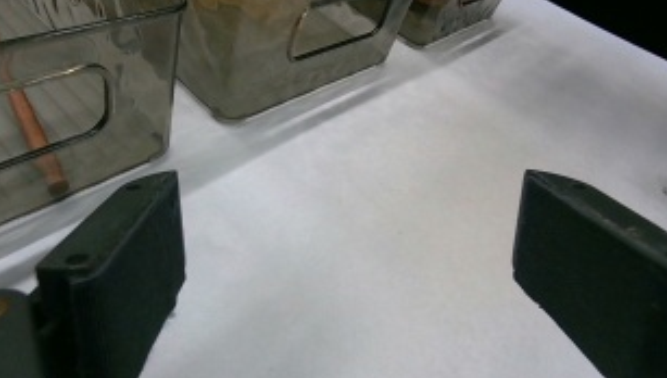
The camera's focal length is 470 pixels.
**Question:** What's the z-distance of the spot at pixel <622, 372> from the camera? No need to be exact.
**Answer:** In camera coordinates, the spot at pixel <622, 372> has a depth of 8 cm.

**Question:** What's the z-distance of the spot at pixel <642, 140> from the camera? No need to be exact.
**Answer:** In camera coordinates, the spot at pixel <642, 140> has a depth of 37 cm.

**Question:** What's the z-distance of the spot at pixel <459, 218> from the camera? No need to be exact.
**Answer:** In camera coordinates, the spot at pixel <459, 218> has a depth of 25 cm.

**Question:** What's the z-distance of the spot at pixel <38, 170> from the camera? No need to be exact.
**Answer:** In camera coordinates, the spot at pixel <38, 170> has a depth of 16 cm.

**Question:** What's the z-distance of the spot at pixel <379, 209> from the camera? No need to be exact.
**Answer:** In camera coordinates, the spot at pixel <379, 209> has a depth of 23 cm.

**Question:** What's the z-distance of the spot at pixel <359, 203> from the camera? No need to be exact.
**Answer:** In camera coordinates, the spot at pixel <359, 203> has a depth of 23 cm.

